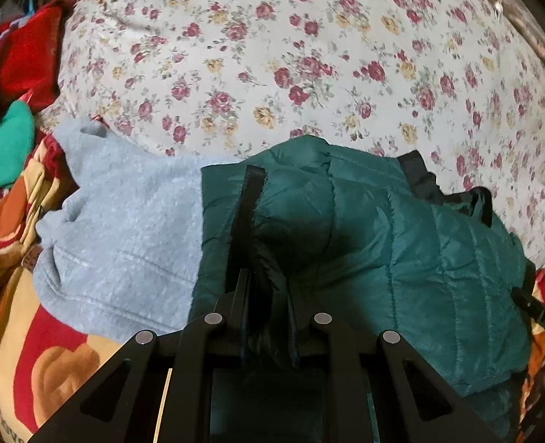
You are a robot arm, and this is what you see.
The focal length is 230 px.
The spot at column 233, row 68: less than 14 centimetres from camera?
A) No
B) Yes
A
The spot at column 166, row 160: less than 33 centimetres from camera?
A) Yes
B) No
A
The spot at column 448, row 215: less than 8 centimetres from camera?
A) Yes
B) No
B
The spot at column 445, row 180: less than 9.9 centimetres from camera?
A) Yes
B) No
B
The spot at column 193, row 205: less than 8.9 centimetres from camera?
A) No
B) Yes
A
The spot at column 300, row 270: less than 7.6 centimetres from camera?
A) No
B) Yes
A
